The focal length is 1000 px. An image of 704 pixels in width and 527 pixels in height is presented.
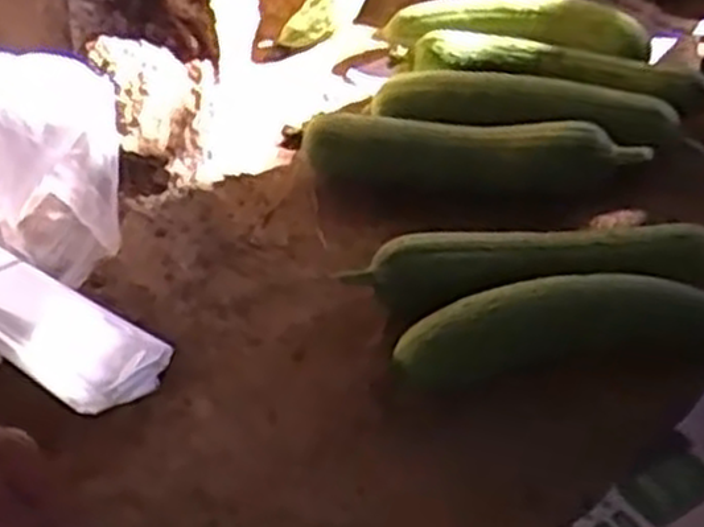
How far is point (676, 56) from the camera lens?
879 millimetres

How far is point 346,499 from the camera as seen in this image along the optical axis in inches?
21.90

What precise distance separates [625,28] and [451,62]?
5.83 inches

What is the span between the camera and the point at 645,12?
35.89 inches

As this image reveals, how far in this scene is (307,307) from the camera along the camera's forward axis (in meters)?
0.67

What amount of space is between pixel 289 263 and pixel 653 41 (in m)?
0.39

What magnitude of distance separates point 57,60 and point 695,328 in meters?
0.45

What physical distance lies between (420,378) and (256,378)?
0.10 meters

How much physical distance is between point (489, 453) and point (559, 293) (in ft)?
0.36

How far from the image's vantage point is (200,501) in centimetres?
56.1

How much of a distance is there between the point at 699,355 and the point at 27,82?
1.553ft

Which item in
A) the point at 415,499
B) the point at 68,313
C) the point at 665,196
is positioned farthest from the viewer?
the point at 665,196

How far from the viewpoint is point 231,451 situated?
0.58 m

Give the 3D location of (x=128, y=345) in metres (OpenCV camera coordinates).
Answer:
(-0.141, 0.052, 0.621)

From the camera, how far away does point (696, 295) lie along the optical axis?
627 mm

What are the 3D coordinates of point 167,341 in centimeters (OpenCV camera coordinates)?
(-12.2, 5.1, 64.9)

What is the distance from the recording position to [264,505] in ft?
1.83

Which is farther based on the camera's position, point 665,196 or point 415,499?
point 665,196

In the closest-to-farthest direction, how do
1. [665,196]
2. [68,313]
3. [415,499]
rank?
[415,499], [68,313], [665,196]

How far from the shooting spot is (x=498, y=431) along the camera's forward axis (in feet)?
1.86

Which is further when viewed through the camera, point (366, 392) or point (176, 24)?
point (176, 24)

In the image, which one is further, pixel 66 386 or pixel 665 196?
pixel 665 196

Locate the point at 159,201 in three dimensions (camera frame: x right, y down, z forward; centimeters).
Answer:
(-14.5, -4.6, 74.4)
